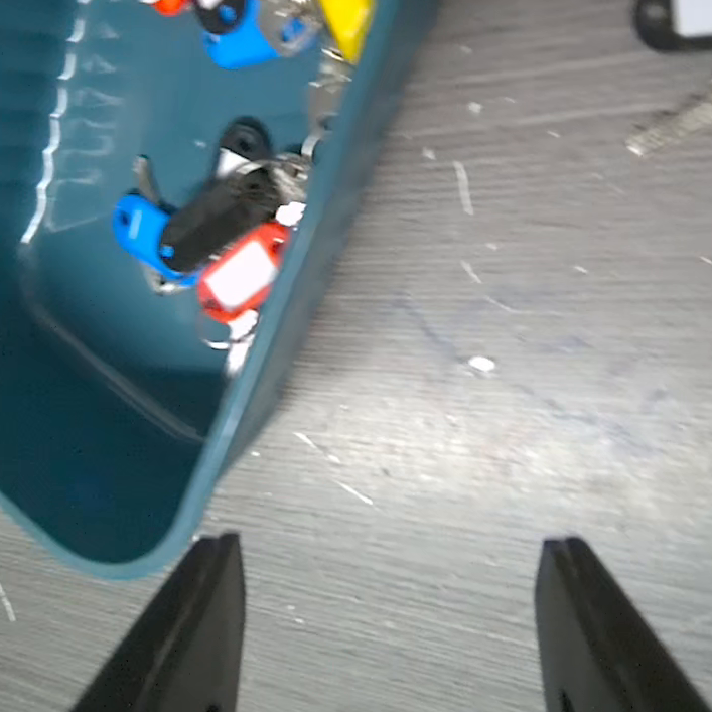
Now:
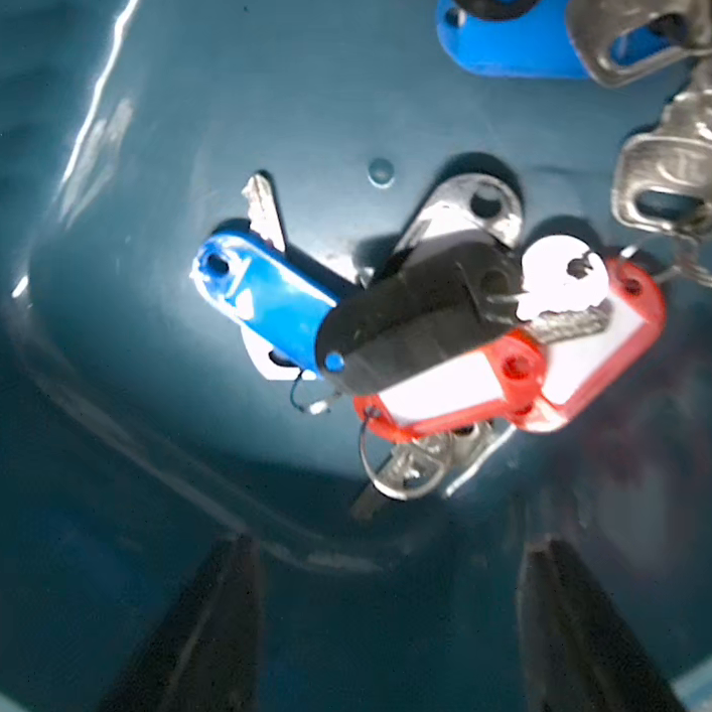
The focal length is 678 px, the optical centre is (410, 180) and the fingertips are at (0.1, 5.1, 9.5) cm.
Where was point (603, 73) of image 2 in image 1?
[283, 50]
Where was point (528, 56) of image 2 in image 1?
[248, 52]
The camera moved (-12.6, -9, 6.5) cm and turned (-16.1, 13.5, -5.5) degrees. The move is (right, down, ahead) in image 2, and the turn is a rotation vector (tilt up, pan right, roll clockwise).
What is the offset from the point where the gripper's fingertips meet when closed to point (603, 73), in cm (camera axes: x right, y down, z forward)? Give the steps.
Same point in image 1: (283, 50)
Lens distortion: small
With the camera's turn undone = (283, 50) rotated by (16.1, -13.5, 5.5) degrees = (107, -209)
Disparity in x = 107 - 603 = -496 px
Pixels from centre = 107 - 410 = -303 px
Depth = (focal length · move right - pixels from centre · move ahead) / disparity = (678 · (-12.6) - (-303) · 6.5) / (-496) = (-8542.8 - (-1969.5)) / (-496) = -6573.3 / (-496) = 13.3 cm
Right of the camera = (x - centre x) · depth / focal length = (603 - 410) · 13.3 / 678 = 3.8 cm
Down from the camera = (y - centre y) · depth / focal length = (73 - 180) · 13.3 / 678 = -2.1 cm
From the fingertips = (right, down, depth) - fingertips = (3.8, -2.1, 13.3) - (0.1, 5.1, 9.5) = (3.7, -7.2, 3.8) cm
Between the fingers? no
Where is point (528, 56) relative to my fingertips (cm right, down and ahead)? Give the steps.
Same point in image 1: (248, 52)
Lens distortion: small
With the camera's turn undone = (248, 52) rotated by (16.1, -13.5, 5.5) degrees = (62, -215)
Disparity in x = 62 - 528 = -466 px
Pixels from centre = 62 - 410 = -348 px
Depth = (focal length · move right - pixels from centre · move ahead) / disparity = (678 · (-12.6) - (-348) · 6.5) / (-466) = (-8542.8 - (-2262)) / (-466) = -6280.8 / (-466) = 13.5 cm
Right of the camera ≈ 2.3 cm
Down from the camera ≈ -2.3 cm
From the fingertips = (right, down, depth) - fingertips = (2.3, -2.3, 13.5) - (0.1, 5.1, 9.5) = (2.2, -7.4, 4.0) cm
Between the fingers? no
